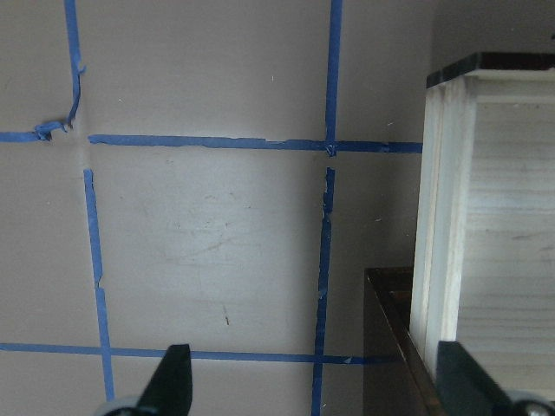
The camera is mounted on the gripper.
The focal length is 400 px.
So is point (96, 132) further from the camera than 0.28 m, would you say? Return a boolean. True
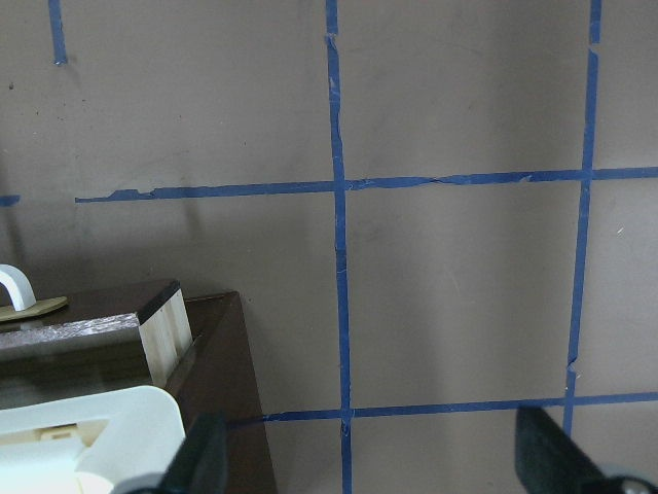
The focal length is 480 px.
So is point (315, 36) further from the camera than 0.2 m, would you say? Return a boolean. True
